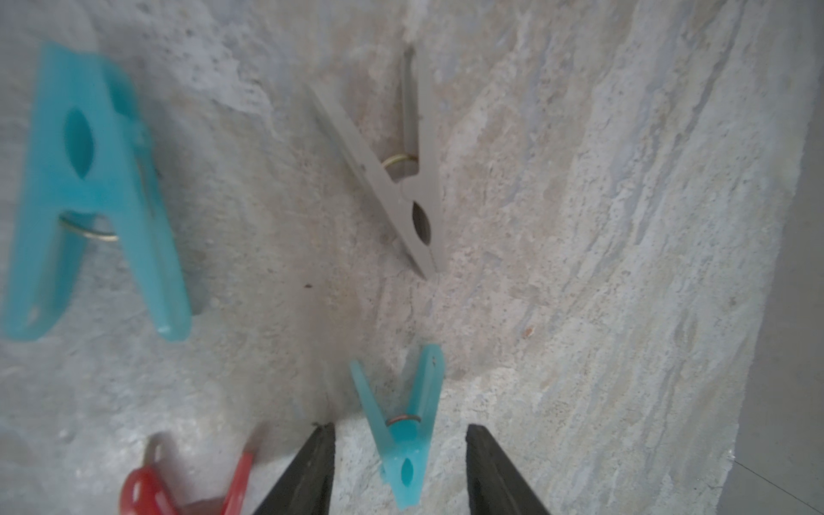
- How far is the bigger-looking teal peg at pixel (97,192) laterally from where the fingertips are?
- 6.0 centimetres left.
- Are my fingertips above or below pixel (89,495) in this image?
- Above.
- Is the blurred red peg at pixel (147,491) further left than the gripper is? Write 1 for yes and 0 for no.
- 1
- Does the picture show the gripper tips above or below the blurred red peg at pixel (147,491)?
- Above.
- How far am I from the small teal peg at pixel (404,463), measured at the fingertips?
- 1.1 centimetres.
